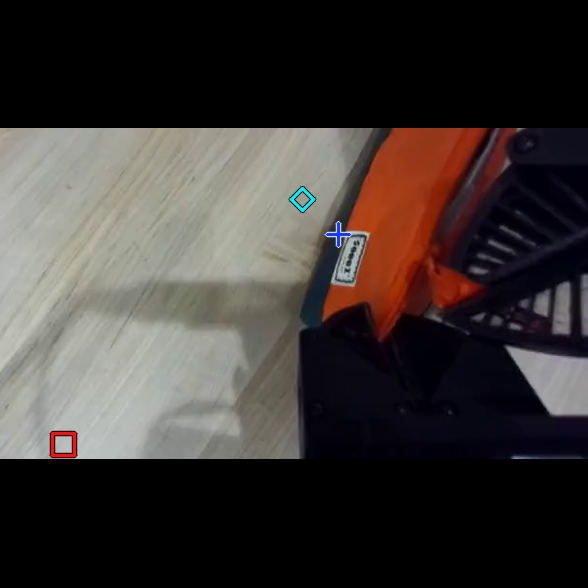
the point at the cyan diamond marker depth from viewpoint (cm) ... 27.1
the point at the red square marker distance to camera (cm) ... 22.6
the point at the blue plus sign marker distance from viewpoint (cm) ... 27.4
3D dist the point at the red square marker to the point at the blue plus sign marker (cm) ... 23.8
